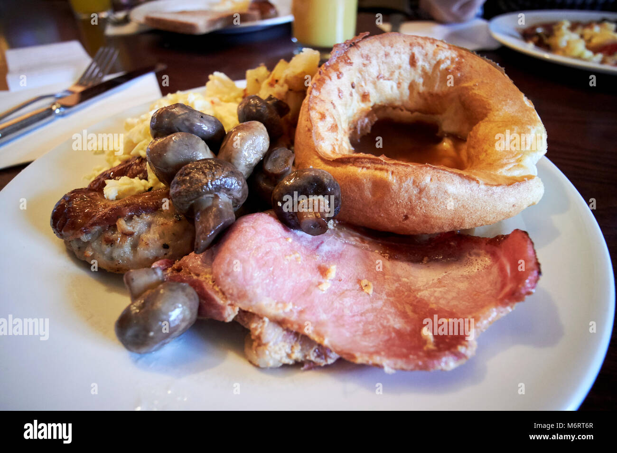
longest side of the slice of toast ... 4.5 in
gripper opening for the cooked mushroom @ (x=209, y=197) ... 1.3 in
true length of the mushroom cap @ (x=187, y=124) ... 1.4 in
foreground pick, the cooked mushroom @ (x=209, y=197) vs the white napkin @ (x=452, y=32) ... The cooked mushroom
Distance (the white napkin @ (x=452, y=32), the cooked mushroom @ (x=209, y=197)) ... 15.1 in
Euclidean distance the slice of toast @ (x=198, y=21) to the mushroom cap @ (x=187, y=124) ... 11.5 in
